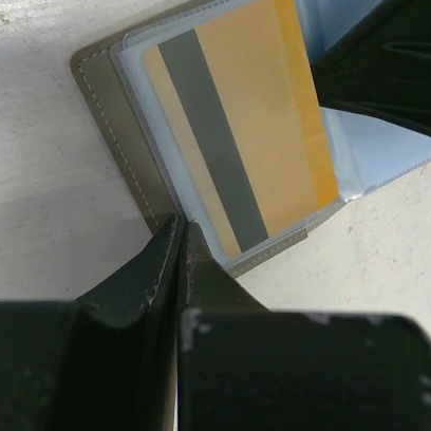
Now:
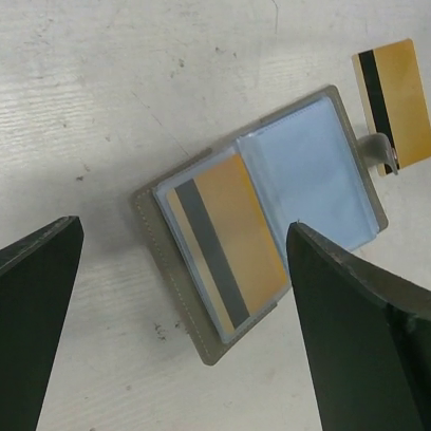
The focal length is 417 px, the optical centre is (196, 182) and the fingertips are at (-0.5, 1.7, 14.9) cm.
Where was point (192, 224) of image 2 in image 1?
[184, 99]
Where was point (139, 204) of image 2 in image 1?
[87, 73]
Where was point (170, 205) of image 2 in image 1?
[147, 71]
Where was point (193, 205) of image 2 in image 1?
[189, 70]
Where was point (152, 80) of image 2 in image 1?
out of view
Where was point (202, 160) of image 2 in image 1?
[213, 2]
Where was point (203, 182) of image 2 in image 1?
[211, 34]
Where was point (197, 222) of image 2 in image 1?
[192, 96]
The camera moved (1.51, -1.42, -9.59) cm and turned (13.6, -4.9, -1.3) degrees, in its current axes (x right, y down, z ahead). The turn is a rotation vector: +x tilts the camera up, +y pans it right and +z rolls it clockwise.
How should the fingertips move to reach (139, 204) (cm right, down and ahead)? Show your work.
Match in image 1: (87, 73)
Lens distortion: small
Without the rotation = (87, 73) rotated by (-13.6, 4.9, 1.3) degrees = (129, 174)
Disparity in y = 174 − 204 = -30 px
Pixels from centre = 174 − 182 = -8 px
Depth = (focal length × move down − pixels from centre × move ahead) / disparity = (417 × (-1.42) − (-8) × (-9.59)) / (-30) = (-592.14 − 76.72) / (-30) = -668.86 / (-30) = 22.3 cm
Right of the camera = (x − centre x) × depth / focal length = (139 − 196) × 22.3 / 417 = -3.0 cm
Down from the camera = (y − centre y) × depth / focal length = (204 − 182) × 22.3 / 417 = 1.2 cm
From the fingertips = (right, down, depth) − fingertips = (-3.0, 1.2, 22.3) − (-0.5, 1.7, 14.9) = (-2.5, -0.5, 7.4) cm
Between the fingers? no
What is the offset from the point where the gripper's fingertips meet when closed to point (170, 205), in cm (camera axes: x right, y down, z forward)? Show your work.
Match in image 1: (147, 71)
Lens distortion: small
Without the rotation = (147, 71) rotated by (-13.6, 4.9, 1.3) degrees = (185, 172)
Disparity in y = 172 − 205 = -33 px
Pixels from centre = 172 − 182 = -10 px
Depth = (focal length × move down − pixels from centre × move ahead) / disparity = (417 × (-1.42) − (-10) × (-9.59)) / (-33) = (-592.14 − 95.9) / (-33) = -688.04 / (-33) = 20.8 cm
Right of the camera = (x − centre x) × depth / focal length = (170 − 196) × 20.8 / 417 = -1.3 cm
Down from the camera = (y − centre y) × depth / focal length = (205 − 182) × 20.8 / 417 = 1.1 cm
From the fingertips = (right, down, depth) − fingertips = (-1.3, 1.1, 20.8) − (-0.5, 1.7, 14.9) = (-0.8, -0.6, 5.9) cm
Between the fingers? no
